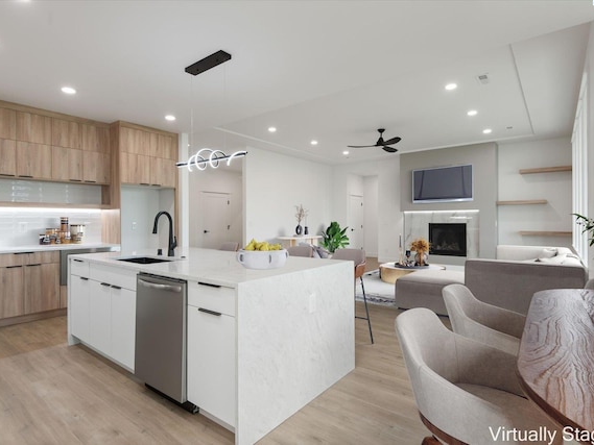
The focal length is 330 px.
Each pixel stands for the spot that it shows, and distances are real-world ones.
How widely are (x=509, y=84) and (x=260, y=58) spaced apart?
127 inches

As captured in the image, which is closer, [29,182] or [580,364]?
[580,364]

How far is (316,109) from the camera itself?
17.0ft

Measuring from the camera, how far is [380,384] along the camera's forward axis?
248 centimetres

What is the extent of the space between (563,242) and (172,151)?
7890mm

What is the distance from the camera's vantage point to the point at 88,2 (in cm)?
236

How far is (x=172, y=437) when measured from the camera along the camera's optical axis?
1.86 m

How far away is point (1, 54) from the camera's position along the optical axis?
120 inches

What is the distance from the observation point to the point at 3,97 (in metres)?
4.02

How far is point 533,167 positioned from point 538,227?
130 centimetres

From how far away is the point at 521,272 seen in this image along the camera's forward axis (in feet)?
10.7

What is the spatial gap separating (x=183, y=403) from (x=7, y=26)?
3.22 meters

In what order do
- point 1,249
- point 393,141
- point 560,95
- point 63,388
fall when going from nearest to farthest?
point 63,388, point 1,249, point 560,95, point 393,141

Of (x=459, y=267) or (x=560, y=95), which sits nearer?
(x=560, y=95)

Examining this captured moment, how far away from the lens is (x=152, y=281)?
2203mm

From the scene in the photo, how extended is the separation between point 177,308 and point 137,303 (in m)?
0.51

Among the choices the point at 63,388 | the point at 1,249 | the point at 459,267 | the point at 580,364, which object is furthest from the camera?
the point at 459,267

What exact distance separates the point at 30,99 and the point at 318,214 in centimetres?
708

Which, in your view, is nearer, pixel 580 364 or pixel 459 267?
pixel 580 364

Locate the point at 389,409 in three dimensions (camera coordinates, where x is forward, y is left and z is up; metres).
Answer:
(2.16, -0.59, -1.20)

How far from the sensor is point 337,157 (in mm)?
9081

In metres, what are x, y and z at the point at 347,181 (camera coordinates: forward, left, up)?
(10.14, -1.51, 1.23)

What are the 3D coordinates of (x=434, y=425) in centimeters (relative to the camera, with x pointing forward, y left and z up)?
(105, -43, -63)
